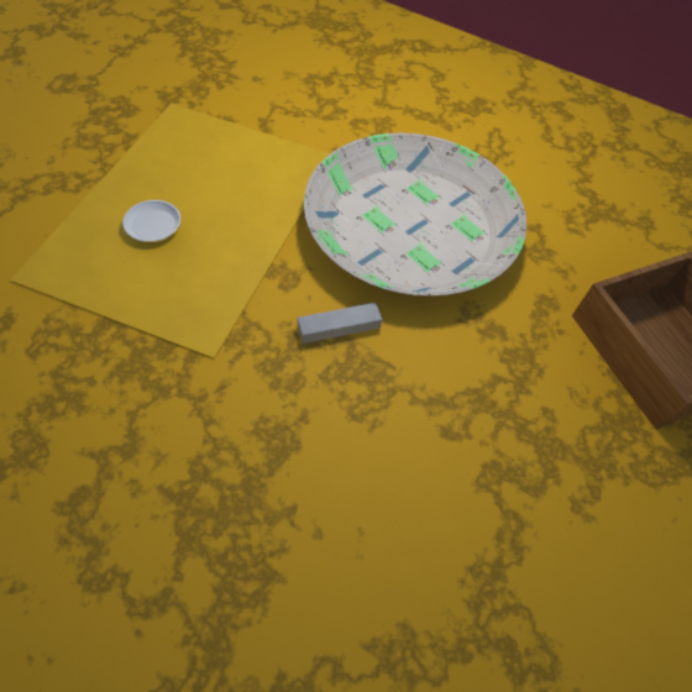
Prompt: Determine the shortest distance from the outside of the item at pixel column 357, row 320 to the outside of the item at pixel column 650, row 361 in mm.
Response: 233 millimeters

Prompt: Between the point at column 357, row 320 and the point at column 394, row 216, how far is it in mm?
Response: 182 millimeters

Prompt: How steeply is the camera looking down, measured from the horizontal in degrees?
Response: 57 degrees

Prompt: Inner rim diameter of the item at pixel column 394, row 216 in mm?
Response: 269 millimeters

